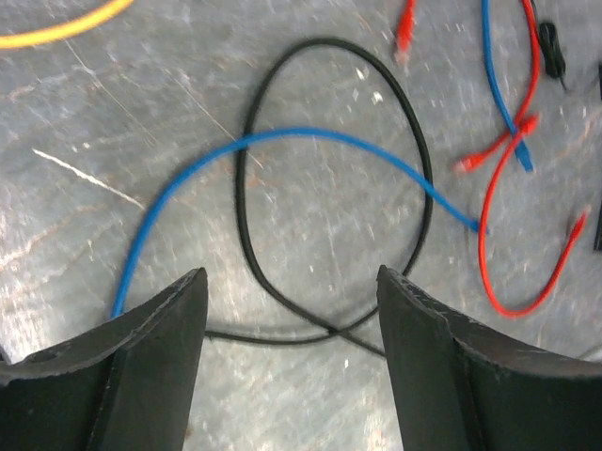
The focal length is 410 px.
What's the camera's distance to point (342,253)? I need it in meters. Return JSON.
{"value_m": 0.347}
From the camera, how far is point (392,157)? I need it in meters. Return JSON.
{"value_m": 0.351}
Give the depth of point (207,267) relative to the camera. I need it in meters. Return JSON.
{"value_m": 0.293}
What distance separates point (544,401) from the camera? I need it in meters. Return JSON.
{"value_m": 0.050}
